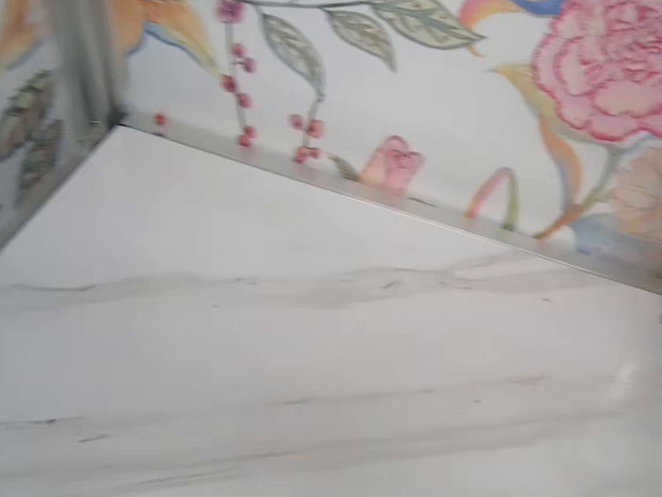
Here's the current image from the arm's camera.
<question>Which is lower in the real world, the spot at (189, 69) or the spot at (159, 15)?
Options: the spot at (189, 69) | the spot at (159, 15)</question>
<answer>the spot at (189, 69)</answer>
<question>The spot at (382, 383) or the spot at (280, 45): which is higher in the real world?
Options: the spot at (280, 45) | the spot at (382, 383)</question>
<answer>the spot at (280, 45)</answer>
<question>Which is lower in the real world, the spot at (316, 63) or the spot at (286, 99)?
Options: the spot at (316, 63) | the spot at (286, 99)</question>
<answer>the spot at (286, 99)</answer>
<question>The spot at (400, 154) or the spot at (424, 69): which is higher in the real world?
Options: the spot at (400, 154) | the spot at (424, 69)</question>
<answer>the spot at (424, 69)</answer>
